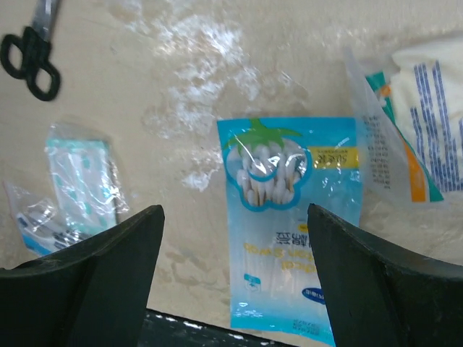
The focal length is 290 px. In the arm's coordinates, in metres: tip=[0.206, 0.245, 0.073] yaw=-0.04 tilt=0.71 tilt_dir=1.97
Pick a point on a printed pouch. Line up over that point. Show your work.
Printed pouch: at (416, 123)
Spot straight below the gripper: (259, 188)
Error right in the image ≈ 0.089 m
Error up in the image ≈ 0.045 m
Image right, in the arm's axes = (cos(yaw), sin(yaw)) = (cos(-0.04), sin(-0.04)) = (0.999, -0.040)
Image up, in the arm's axes = (-sin(yaw), cos(yaw)) = (0.040, 0.999)
Move = error right × image right + error up × image up = 0.089 × (0.999, -0.040) + 0.045 × (0.040, 0.999) = (0.091, 0.041) m
Goal = tip + move = (0.206, 0.245) + (0.091, 0.041) = (0.297, 0.286) m
Length of the move = √(0.091² + 0.041²) = 0.100 m
Lined up already (within 0.02 m)? 0.100 ≥ 0.02, so no
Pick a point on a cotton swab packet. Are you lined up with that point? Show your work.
Cotton swab packet: at (289, 224)
Spot straight below the gripper: (259, 188)
Error right in the image ≈ 0.020 m
Error up in the image ≈ -0.025 m
Image right, in the arm's axes = (cos(yaw), sin(yaw)) = (cos(-0.04), sin(-0.04)) = (0.999, -0.040)
Image up, in the arm's axes = (-sin(yaw), cos(yaw)) = (0.040, 0.999)
Move = error right × image right + error up × image up = 0.020 × (0.999, -0.040) + (-0.025) × (0.040, 0.999) = (0.019, -0.026) m
Goal = tip + move = (0.206, 0.245) + (0.019, -0.026) = (0.225, 0.219) m
Length of the move = √(0.019² + (-0.026)²) = 0.032 m
Lined up (within 0.02 m)? 0.032 ≥ 0.02, so no
